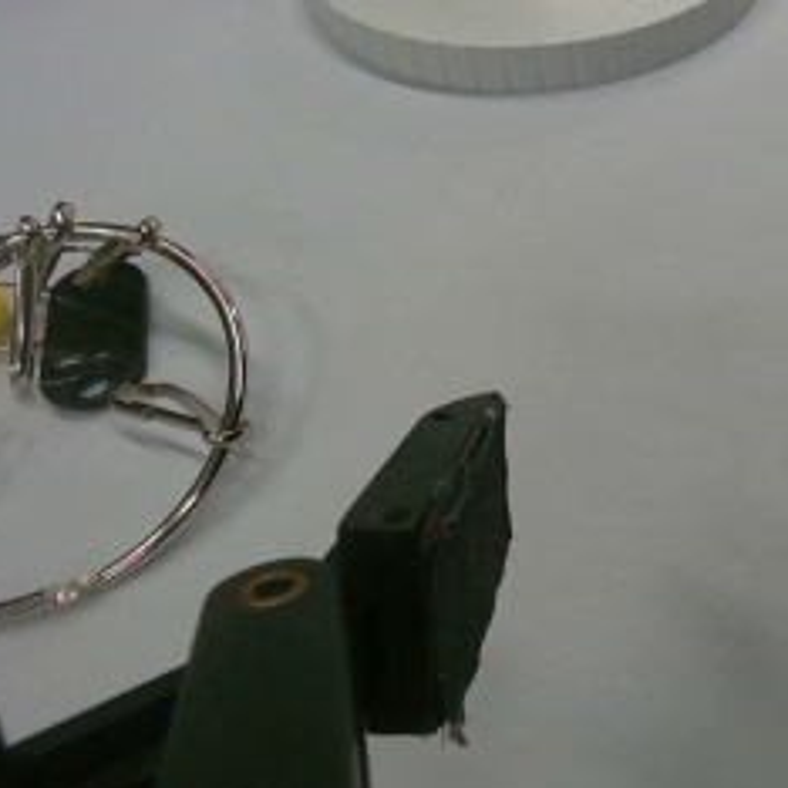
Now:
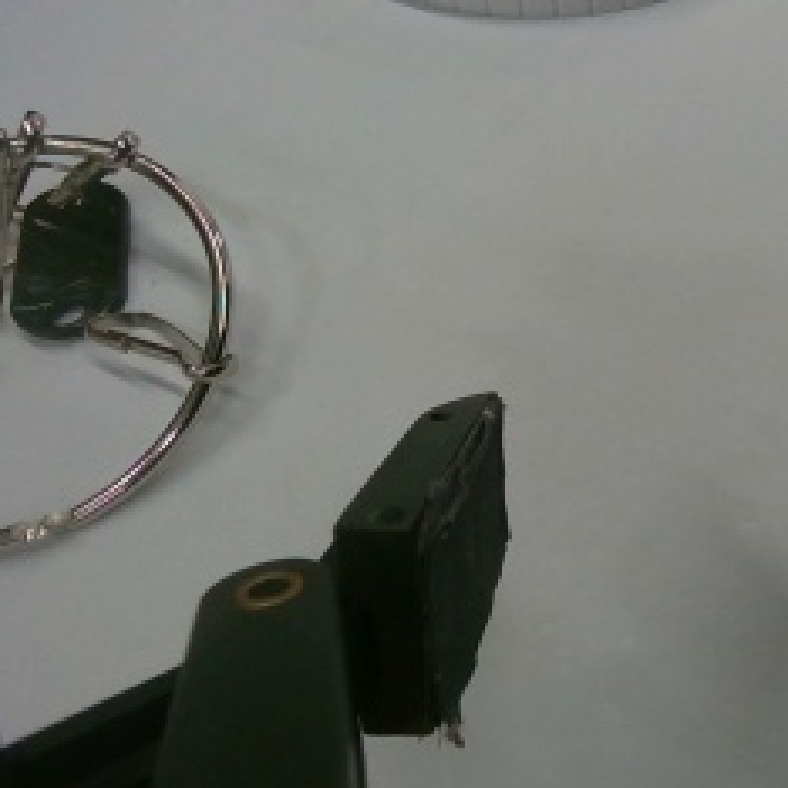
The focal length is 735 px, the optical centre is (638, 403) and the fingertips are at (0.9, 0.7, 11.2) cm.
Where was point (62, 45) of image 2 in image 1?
[84, 135]
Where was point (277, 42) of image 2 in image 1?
[284, 124]
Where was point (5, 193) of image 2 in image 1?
[36, 277]
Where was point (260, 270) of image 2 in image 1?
[271, 338]
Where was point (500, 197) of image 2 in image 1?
[496, 260]
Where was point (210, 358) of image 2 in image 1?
[228, 425]
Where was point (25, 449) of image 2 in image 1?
[54, 516]
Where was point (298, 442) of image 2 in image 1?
[311, 501]
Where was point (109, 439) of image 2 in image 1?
[133, 504]
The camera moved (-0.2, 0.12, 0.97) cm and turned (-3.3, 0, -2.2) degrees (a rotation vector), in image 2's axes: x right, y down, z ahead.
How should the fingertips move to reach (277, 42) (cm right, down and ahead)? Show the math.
Match in image 1: (284, 124)
Lens distortion: small, but the parallax is too slight for a reliable depth
Depth by eye ≈ 21.0 cm
Right of the camera = (x - centre x) · depth / focal length = (277 - 638) · 21.0 / 735 = -10.3 cm
Down from the camera = (y - centre y) · depth / focal length = (42 - 403) · 21.0 / 735 = -10.3 cm
Offset = (right, down, depth) - fingertips = (-10.3, -10.3, 21.0) - (0.9, 0.7, 11.2) = (-11.2, -11.0, 9.8) cm
Would closing now pinch that exact spot? no
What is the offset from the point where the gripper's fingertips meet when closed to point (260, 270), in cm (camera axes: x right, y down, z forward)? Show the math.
Match in image 1: (271, 338)
Lens distortion: small
With the camera's turn undone = (271, 338) rotated by (3.3, 0, 2.2) degrees = (272, 281)
Parallax in x = 272 - 260 = 12 px
Pixels from centre = 272 - 638 = -366 px
Depth = (focal length · move right - pixels from centre · move ahead) / parallax = (735 · (-0.2) - (-366) · 0.97) / 12 = (-147 - (-355.02)) / 12 = 208.02 / 12 = 17.3 cm
Right of the camera = (x - centre x) · depth / focal length = (260 - 638) · 17.3 / 735 = -8.9 cm
Down from the camera = (y - centre y) · depth / focal length = (270 - 403) · 17.3 / 735 = -3.1 cm
Offset = (right, down, depth) - fingertips = (-8.9, -3.1, 17.3) - (0.9, 0.7, 11.2) = (-9.8, -3.8, 6.1) cm
Would closing now pinch that exact spot? no
